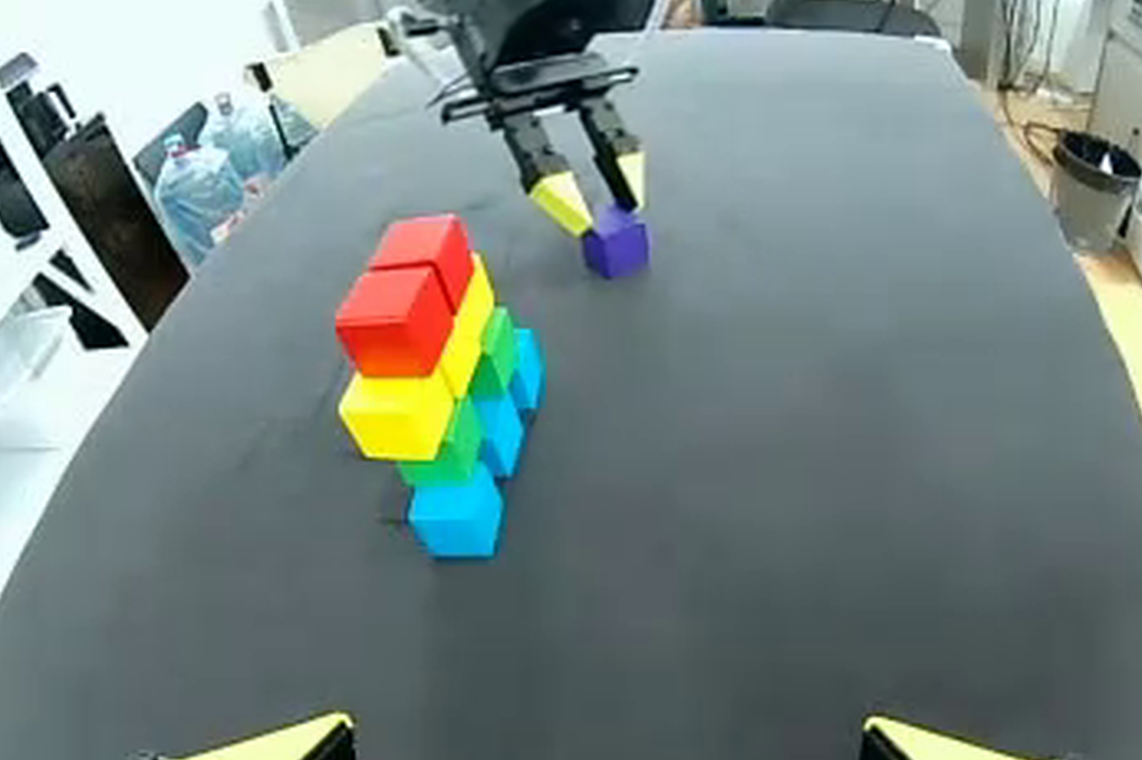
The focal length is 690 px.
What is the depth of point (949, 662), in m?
0.24
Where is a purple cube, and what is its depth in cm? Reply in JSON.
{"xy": [613, 248], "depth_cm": 39.4}
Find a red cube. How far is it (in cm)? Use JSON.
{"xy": [393, 314], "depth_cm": 22.8}
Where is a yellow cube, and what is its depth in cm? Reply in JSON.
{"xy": [399, 419], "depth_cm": 24.4}
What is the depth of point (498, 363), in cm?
30.5
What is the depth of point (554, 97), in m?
0.39
